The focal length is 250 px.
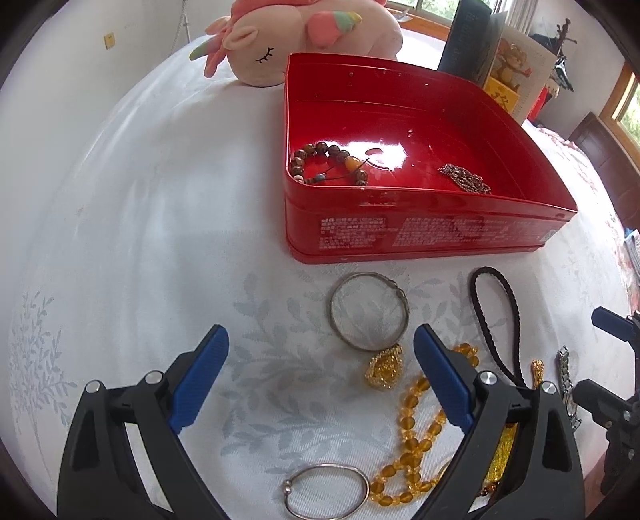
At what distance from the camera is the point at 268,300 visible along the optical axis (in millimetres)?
145

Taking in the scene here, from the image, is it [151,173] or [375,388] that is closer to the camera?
[375,388]

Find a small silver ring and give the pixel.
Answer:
(325, 493)

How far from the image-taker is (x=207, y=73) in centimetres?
22.3

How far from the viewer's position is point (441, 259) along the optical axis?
0.17 meters

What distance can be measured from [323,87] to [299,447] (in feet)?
1.12

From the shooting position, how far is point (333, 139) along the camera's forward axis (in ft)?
0.72

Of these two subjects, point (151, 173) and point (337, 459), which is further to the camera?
point (151, 173)

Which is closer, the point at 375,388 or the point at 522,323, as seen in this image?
the point at 375,388

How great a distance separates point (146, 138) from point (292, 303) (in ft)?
0.92

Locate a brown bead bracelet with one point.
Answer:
[320,160]

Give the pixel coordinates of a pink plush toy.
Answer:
(280,44)

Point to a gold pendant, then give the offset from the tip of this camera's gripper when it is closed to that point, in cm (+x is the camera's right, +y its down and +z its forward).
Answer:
[384, 370], offset (3.6, 2.6, -0.3)

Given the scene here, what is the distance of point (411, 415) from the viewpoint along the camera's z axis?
0.12m

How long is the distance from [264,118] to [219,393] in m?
0.26

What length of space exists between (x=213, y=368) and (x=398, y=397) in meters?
0.10

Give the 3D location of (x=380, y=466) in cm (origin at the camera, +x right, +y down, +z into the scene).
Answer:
(3.4, 11.6, 10.2)

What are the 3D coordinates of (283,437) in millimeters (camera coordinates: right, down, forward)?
(-21, 95, 109)

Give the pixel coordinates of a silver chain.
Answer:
[463, 178]

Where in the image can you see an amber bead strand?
(412, 432)

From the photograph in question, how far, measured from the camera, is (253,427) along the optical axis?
11.0 cm

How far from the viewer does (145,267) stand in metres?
0.15

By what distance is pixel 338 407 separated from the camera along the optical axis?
0.390 ft
